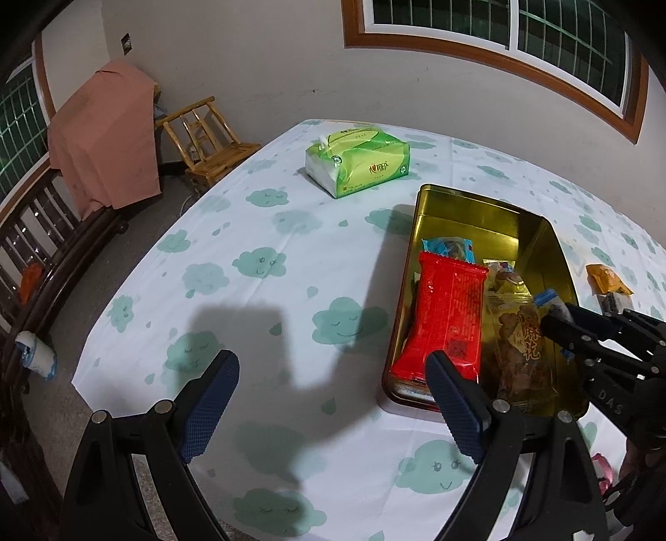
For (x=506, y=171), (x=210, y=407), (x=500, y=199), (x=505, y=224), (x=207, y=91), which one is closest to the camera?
(x=210, y=407)

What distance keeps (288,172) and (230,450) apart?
0.396 metres

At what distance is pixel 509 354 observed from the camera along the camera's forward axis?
5.93 inches

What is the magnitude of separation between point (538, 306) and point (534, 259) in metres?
0.143

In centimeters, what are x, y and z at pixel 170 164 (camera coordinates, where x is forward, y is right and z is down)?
(180.3, -146.2, -107.5)

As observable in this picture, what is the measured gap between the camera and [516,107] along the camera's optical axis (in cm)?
70.4

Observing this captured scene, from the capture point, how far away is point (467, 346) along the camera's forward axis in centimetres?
14.8

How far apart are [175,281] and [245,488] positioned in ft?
0.776

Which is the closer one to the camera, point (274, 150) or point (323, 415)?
point (323, 415)

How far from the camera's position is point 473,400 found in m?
0.069

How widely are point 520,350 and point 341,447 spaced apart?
0.495 feet

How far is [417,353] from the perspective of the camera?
0.491ft

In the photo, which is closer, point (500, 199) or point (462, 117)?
point (500, 199)

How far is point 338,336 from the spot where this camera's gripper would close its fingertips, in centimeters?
8.6

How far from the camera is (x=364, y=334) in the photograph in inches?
8.47

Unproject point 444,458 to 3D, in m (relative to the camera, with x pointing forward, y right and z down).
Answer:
(0.144, 0.084, 0.131)

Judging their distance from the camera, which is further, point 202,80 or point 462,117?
point 202,80

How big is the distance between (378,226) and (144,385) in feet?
1.031

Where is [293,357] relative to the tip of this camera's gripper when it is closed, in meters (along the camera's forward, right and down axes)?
(0.076, -0.032, 0.028)

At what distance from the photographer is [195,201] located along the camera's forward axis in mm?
1534

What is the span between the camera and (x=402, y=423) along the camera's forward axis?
16.6 centimetres

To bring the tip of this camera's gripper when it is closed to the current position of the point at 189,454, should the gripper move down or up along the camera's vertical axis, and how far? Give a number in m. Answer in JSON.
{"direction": "down", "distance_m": 0.018}

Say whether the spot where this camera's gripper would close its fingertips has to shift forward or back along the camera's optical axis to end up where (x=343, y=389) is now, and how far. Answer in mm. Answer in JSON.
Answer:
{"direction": "forward", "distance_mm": 57}

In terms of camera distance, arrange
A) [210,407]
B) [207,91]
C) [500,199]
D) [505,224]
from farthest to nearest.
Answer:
[207,91] > [500,199] > [505,224] > [210,407]

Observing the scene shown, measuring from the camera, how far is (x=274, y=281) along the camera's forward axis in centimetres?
25.7

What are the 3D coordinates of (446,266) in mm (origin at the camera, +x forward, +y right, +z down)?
(190, 91, -13)

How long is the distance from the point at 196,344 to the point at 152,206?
6.608ft
